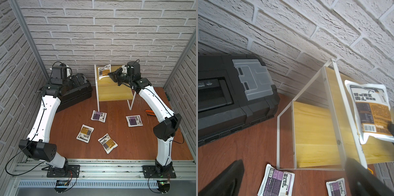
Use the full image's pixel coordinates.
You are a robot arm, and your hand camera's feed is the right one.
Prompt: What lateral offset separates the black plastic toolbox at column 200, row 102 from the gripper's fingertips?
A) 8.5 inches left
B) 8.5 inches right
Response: A

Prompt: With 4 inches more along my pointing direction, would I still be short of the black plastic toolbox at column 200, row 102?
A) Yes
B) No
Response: A

